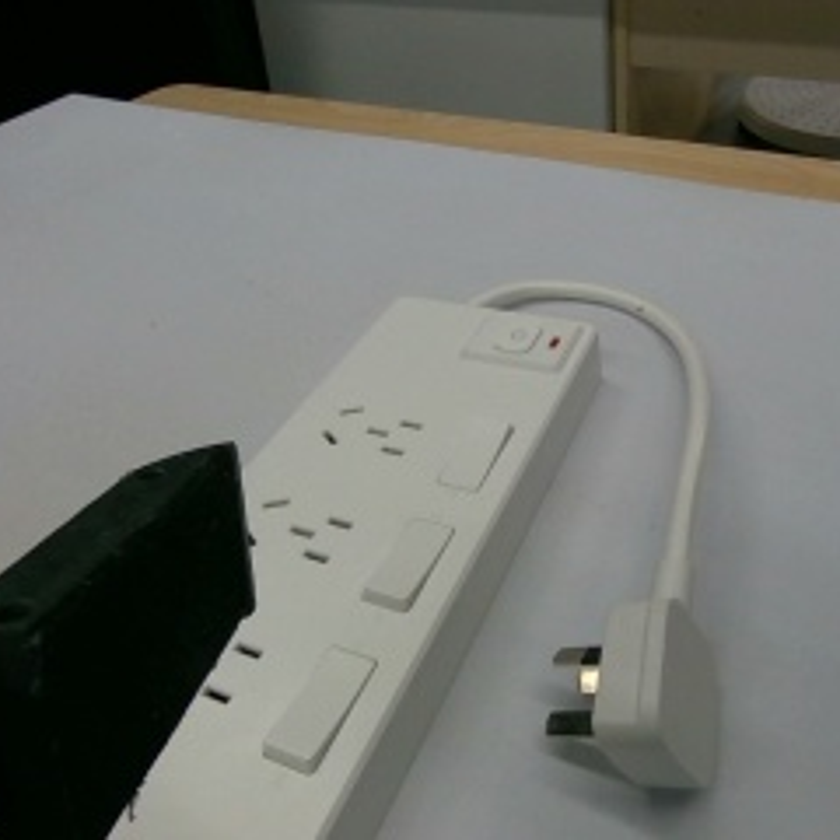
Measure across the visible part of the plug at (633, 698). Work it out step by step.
True span ≈ 3.8 cm
Opposite edges: (633, 603), (633, 778)
Span in the image = 778 − 603 = 175 px
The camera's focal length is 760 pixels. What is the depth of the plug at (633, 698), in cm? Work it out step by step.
Distance from the camera = focal length × true span / span in the image = 760 × 3.8 / 175 = 16.5 cm
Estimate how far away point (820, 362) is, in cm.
29.2
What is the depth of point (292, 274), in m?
0.377
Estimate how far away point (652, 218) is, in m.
0.388
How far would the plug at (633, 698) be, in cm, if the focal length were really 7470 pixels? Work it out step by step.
Distance from the camera = focal length × true span / span in the image = 7470 × 3.8 / 175 = 162.2 cm
